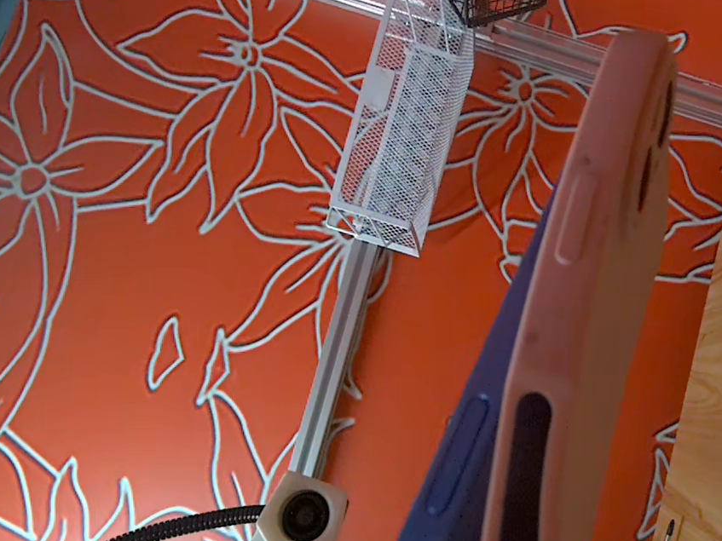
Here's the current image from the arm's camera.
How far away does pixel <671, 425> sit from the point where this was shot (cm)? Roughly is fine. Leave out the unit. 64
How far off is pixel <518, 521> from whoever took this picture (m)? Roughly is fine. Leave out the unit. 0.07
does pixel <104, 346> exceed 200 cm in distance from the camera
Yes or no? no
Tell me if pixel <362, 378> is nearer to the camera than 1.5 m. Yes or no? yes
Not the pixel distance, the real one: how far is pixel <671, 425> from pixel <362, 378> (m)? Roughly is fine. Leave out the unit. 0.40
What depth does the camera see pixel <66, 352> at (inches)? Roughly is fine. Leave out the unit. 32
